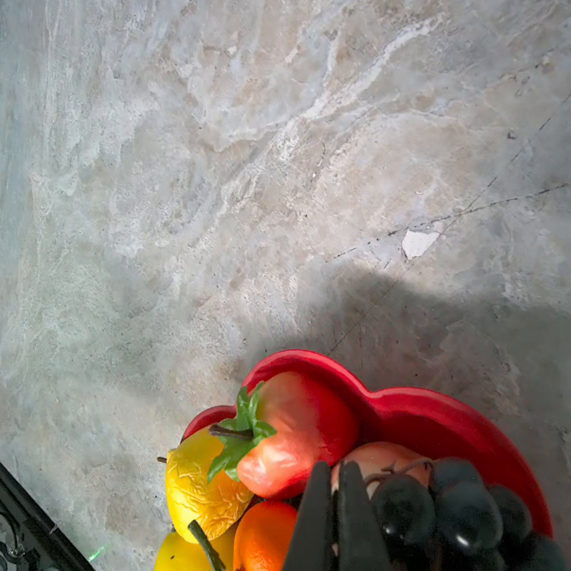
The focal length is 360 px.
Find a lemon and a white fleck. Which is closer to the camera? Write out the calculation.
Lemon: at (212, 502), depth ≈ 18.1 cm
White fleck: at (419, 241), depth ≈ 20.2 cm
Comparison: 18.1 < 20.2
Answer: lemon
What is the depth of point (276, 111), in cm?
24.6
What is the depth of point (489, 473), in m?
0.141
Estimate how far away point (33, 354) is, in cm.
43.3
